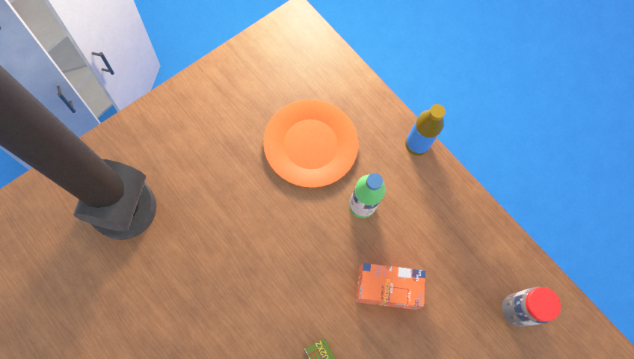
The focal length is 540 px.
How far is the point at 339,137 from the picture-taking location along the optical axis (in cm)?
120.2

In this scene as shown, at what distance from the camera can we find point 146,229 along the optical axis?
3.643ft

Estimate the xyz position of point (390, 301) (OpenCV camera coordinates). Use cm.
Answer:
(14.2, 23.4, 103.7)

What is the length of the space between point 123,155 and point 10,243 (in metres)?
0.282

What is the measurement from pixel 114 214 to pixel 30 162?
0.775 feet

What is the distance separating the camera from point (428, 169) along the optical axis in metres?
1.197

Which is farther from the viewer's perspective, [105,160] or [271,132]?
[271,132]

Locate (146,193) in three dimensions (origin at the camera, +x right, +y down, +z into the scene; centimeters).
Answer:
(-35.1, 2.8, 110.5)

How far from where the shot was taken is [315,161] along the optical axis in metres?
1.183

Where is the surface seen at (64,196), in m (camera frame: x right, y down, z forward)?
(-0.529, 0.035, 1.128)

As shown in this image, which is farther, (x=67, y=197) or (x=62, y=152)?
(x=67, y=197)

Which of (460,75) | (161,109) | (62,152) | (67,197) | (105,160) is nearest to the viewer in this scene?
(62,152)

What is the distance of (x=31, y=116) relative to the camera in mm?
698

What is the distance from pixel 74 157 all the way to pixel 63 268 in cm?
36.6

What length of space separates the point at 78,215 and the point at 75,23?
665 mm

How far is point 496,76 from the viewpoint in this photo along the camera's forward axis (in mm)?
2192

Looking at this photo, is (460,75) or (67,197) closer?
(67,197)

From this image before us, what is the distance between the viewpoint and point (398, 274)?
105.5 centimetres

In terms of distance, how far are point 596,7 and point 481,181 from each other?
100.1 cm

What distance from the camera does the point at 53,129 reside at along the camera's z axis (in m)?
0.751

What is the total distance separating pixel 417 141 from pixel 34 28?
1.209m

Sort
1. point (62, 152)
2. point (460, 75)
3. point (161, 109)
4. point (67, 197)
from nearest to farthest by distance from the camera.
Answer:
point (62, 152), point (67, 197), point (161, 109), point (460, 75)

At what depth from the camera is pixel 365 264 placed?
41.61 inches
